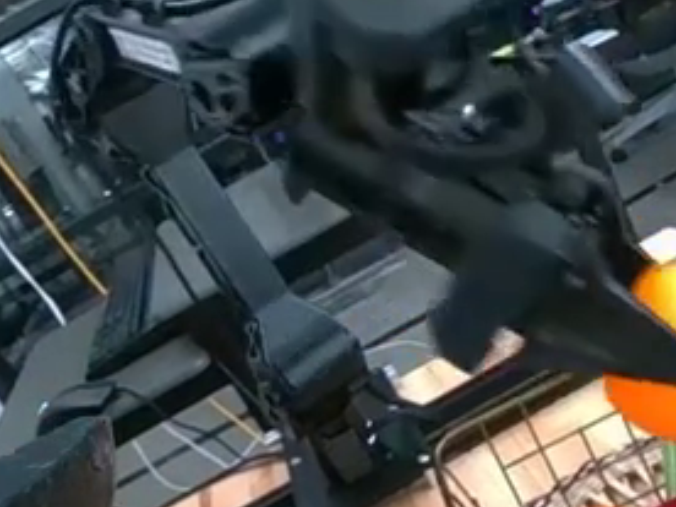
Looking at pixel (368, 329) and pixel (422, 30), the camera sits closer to pixel (422, 30).
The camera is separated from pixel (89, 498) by 9.5 cm.
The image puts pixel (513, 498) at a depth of 57.2 cm.
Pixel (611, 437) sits 57.9 cm from the camera.
